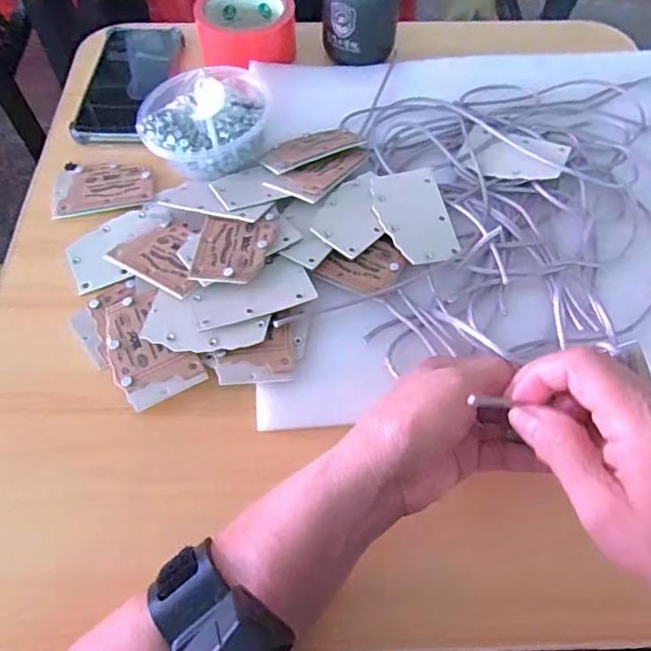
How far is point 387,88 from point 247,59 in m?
0.142

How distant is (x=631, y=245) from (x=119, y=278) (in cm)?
39.9

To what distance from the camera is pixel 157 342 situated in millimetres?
361

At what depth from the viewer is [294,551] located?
249 millimetres

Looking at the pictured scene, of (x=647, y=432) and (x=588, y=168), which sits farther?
(x=588, y=168)

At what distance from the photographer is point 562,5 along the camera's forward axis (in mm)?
751

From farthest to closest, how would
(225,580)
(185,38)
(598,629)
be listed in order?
(185,38)
(598,629)
(225,580)

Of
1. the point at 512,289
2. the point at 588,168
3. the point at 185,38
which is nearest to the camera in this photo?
the point at 512,289

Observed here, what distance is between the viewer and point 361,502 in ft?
0.841

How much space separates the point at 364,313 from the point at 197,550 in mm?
192

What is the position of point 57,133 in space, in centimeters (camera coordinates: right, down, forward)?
(-24.8, -17.8, 48.8)

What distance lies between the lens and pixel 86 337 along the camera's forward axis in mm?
384

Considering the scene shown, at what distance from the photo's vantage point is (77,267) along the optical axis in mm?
406

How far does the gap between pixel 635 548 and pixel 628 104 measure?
0.437 m

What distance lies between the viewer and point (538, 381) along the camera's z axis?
0.251 m

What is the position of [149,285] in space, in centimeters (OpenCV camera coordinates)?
(-12.9, -2.9, 38.6)

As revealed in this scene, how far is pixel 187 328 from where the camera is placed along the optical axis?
1.181ft

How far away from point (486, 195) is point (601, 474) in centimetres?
26.6

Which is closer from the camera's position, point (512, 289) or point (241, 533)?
point (241, 533)

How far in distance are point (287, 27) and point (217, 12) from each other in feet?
0.282

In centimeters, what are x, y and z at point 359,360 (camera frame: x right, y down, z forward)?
(2.3, 2.4, 36.2)

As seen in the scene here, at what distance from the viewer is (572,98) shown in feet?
1.628

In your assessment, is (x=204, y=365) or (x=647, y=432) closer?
(x=647, y=432)
